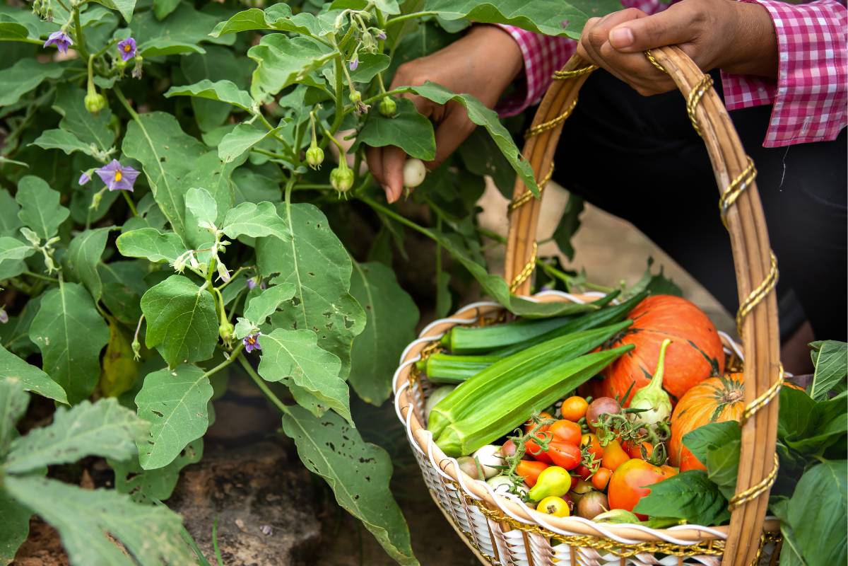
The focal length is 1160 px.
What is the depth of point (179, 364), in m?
0.84
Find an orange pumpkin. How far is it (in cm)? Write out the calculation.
Location: (681, 352)
Edge pixels: (594, 391), (713, 325)
Size in pixels = sqrt((713 - 594)**2 + (391 - 325)**2) = 136 px
Actual size ~ 11.1 cm
Depth = focal length * actual size / size in pixels = 1160 * 11.1 / 136 = 94.7 cm
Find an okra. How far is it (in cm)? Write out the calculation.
Location: (522, 401)
Edge pixels: (439, 447), (631, 344)
Size in pixels = sqrt((631 - 439)**2 + (447 - 344)**2) = 218 px
Actual size ~ 16.9 cm
Depth = focal length * actual size / size in pixels = 1160 * 16.9 / 218 = 89.9 cm
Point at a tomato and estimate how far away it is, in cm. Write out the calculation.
Location: (634, 483)
Edge pixels: (610, 501), (666, 466)
Size in pixels = sqrt((666 - 610)**2 + (501 - 466)**2) = 66 px
Actual size ~ 4.7 cm
Depth = focal length * actual size / size in pixels = 1160 * 4.7 / 66 = 82.6 cm
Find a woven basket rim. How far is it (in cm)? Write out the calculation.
Location: (510, 501)
Edge pixels: (398, 366), (779, 528)
Size in pixels = sqrt((779 - 398)**2 + (528 - 366)**2) = 414 px
Actual size ~ 29.1 cm
Depth = focal length * actual size / size in pixels = 1160 * 29.1 / 414 = 81.5 cm
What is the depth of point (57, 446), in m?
0.66
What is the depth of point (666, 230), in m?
1.21
